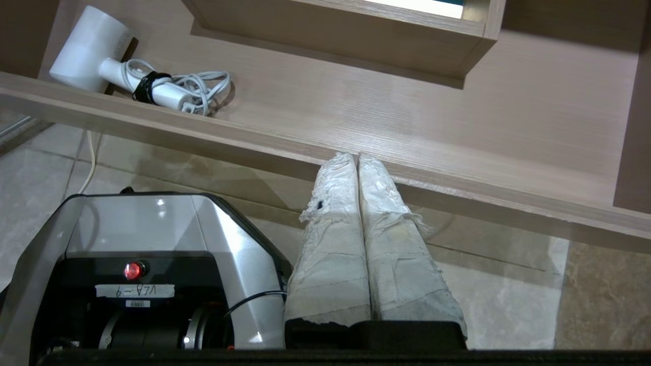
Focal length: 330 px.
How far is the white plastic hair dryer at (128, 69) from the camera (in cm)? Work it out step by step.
True size ~ 22.0 cm
Edges: (67, 39), (208, 109)
Size in the image = sqrt((208 - 67)**2 + (109 - 39)**2) = 157 px
Depth = focal length * true size / size in the image = 330 * 22.0 / 157 = 46.2 cm
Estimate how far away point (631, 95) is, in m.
0.495
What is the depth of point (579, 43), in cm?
50.3
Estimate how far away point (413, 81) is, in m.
0.505
